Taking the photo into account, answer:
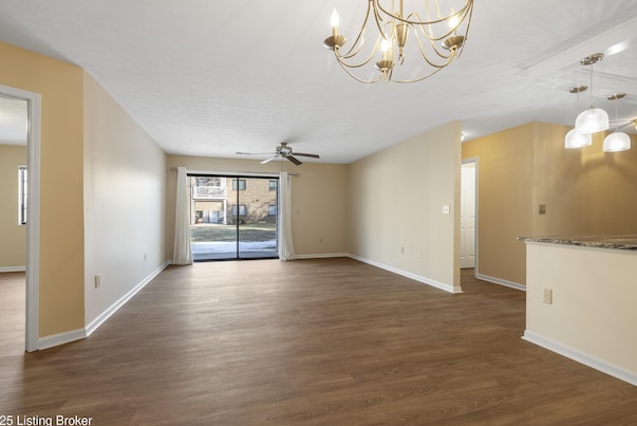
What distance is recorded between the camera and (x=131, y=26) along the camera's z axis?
1.91 metres

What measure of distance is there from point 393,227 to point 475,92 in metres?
3.00

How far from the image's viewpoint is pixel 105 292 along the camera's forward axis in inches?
115

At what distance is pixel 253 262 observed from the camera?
6.50 metres

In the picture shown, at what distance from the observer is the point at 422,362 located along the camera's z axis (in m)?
2.16

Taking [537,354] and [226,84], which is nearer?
[537,354]

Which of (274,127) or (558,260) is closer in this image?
(558,260)

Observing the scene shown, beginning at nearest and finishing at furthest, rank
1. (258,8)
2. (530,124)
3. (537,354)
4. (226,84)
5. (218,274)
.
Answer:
(258,8) < (537,354) < (226,84) < (530,124) < (218,274)

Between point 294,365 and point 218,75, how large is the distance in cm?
266

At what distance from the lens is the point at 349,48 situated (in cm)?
226

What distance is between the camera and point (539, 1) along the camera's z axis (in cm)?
176

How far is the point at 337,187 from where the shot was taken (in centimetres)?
759

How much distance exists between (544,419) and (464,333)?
113cm

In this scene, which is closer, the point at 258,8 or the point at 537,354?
the point at 258,8

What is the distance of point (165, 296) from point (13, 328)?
1.44 meters

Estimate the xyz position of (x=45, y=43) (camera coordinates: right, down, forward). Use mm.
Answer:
(-2127, -1316, 2101)

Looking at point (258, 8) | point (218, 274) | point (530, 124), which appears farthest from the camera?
point (218, 274)

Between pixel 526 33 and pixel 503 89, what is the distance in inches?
41.6

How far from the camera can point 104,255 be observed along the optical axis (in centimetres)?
289

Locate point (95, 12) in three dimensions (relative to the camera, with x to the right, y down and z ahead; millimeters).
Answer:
(-1452, -1304, 1762)

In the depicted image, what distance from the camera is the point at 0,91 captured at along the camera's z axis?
208cm

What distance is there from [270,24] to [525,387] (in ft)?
9.92

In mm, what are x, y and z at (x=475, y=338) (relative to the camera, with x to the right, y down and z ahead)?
(1458, 1170, 2575)
